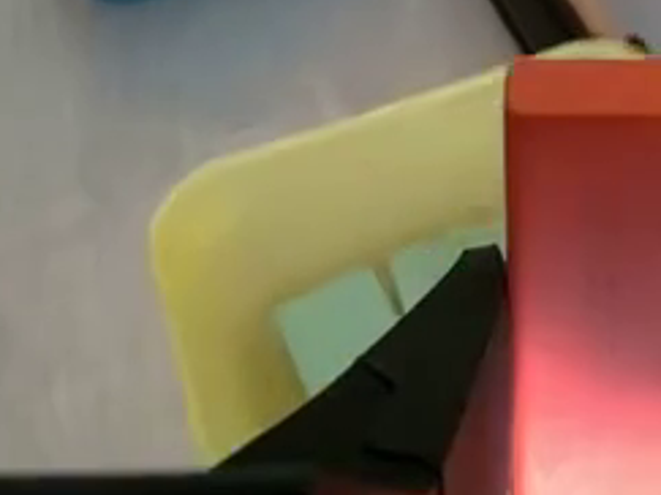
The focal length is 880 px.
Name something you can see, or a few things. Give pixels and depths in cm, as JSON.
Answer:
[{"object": "yellow bin", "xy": [306, 208], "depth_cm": 22.8}, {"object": "red block", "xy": [651, 289], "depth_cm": 8.5}]

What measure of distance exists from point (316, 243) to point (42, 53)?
0.528 feet

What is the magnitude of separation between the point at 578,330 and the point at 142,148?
24.1cm

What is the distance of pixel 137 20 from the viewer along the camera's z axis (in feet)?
1.13

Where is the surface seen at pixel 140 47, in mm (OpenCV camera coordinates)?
(-67, -73, 337)

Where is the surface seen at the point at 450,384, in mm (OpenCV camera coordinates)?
(10, 11, 73)

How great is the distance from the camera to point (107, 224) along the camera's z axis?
0.973 feet

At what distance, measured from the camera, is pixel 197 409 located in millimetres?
194

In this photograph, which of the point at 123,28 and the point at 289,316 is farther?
the point at 123,28

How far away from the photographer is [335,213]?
232 mm

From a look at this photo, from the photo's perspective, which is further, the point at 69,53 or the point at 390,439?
the point at 69,53

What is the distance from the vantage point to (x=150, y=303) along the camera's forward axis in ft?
0.91

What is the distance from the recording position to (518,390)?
0.10 meters

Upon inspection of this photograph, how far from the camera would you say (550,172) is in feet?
0.27

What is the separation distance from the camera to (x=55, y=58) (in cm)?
34.1

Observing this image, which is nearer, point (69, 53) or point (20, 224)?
point (20, 224)

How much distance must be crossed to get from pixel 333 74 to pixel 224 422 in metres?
0.15
